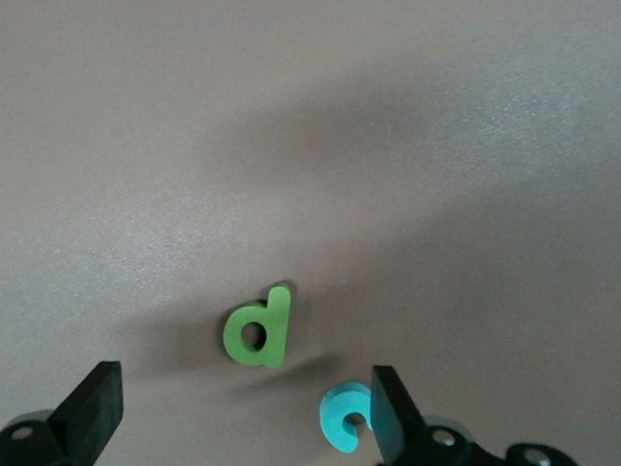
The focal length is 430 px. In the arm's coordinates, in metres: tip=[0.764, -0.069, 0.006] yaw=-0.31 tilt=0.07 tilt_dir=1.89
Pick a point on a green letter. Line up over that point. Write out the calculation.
Green letter: pixel (259, 328)
Going straight down, the gripper lands at: (249, 378)
Offset right in the picture ≈ 0.005 m
Offset up in the picture ≈ 0.020 m
Picture right, in the arm's axes = (cos(yaw), sin(yaw)) = (cos(-0.31), sin(-0.31)) = (0.952, -0.305)
Picture up, in the arm's axes = (-sin(yaw), cos(yaw)) = (0.305, 0.952)
Move = offset right * picture right + offset up * picture up = 0.005 * (0.952, -0.305) + 0.020 * (0.305, 0.952) = (0.011, 0.018) m
Goal = tip + move = (0.764, -0.069) + (0.011, 0.018) = (0.775, -0.051) m
Length of the move = sqrt(0.011^2 + 0.018^2) = 0.021 m
Lined up already (within 0.02 m)? 0.021 >= 0.02, so no
